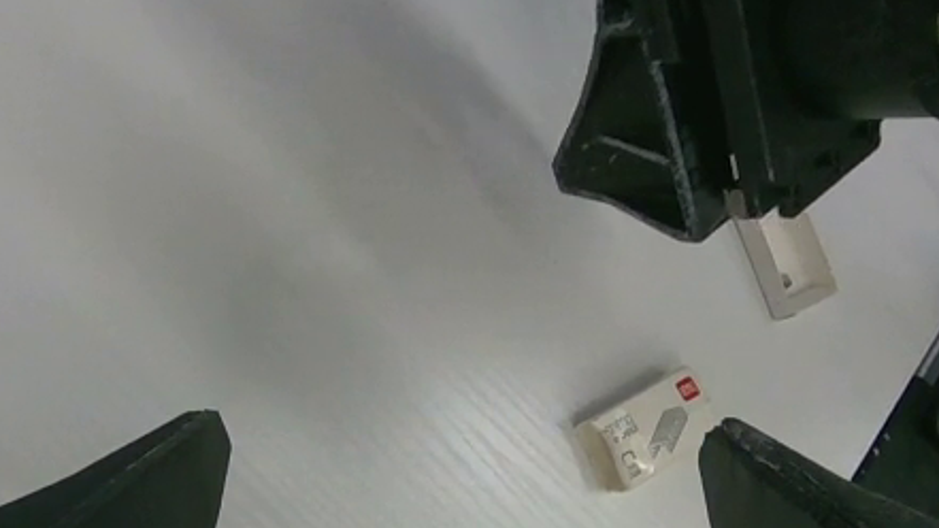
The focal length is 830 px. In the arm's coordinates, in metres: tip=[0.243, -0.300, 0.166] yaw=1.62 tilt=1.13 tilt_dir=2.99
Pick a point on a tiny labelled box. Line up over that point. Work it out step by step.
Tiny labelled box: pixel (659, 426)
Spot straight below the gripper: (301, 479)
Offset right in the picture ≈ 0.135 m
Offset up in the picture ≈ 0.021 m
Picture right, in the arm's axes = (cos(yaw), sin(yaw)) = (cos(1.62), sin(1.62)) = (-0.049, 0.999)
Picture up, in the arm's axes = (-sin(yaw), cos(yaw)) = (-0.999, -0.049)
Move = offset right * picture right + offset up * picture up = 0.135 * (-0.049, 0.999) + 0.021 * (-0.999, -0.049) = (-0.028, 0.134) m
Target = tip + move = (0.243, -0.300) + (-0.028, 0.134) = (0.215, -0.166) m
Distance to move = sqrt((-0.028)^2 + 0.134^2) = 0.137 m
Lined up to begin with (within 0.02 m)? 0.137 >= 0.02, so no
